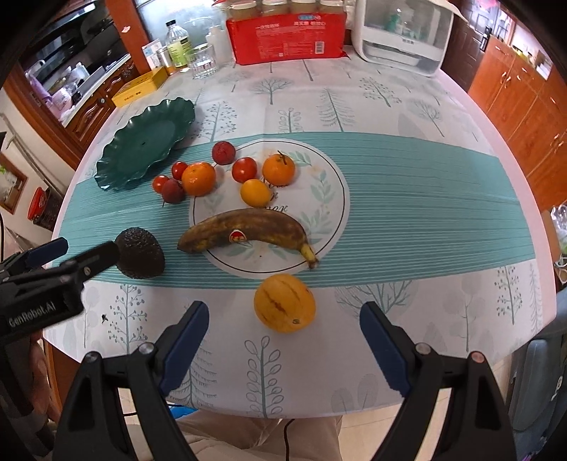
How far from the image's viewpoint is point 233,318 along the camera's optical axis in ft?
0.702

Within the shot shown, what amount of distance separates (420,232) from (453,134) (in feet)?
0.870

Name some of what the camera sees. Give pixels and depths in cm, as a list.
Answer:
- tabletop [408, 106]: 31.6 cm
- yellow melon-like fruit [284, 302]: 16.5 cm
- tomato [245, 169]: 25.0 cm
- yellow citrus [254, 192]: 23.6 cm
- banana [245, 232]: 21.7 cm
- stem [283, 158]: 23.4 cm

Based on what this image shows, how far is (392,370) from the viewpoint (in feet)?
0.229

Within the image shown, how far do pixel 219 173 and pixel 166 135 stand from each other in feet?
0.566

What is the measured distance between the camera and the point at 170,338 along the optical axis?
0.076m

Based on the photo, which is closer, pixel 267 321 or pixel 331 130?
pixel 267 321

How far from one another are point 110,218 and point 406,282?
44.2 cm

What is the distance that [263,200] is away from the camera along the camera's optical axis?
0.239 m

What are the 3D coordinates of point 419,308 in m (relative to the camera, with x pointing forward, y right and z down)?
(0.200, 0.151, 0.071)

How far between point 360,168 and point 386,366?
0.253m

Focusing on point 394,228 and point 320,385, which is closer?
point 320,385

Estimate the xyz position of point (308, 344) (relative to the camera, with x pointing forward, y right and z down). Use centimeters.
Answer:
(20.0, 2.4, 10.0)

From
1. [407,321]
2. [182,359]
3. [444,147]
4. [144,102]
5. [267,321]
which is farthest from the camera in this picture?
[144,102]

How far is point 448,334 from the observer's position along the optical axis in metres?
0.183

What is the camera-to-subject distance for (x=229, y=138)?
0.307 metres

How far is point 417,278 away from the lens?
0.211 metres

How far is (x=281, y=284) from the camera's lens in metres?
0.175
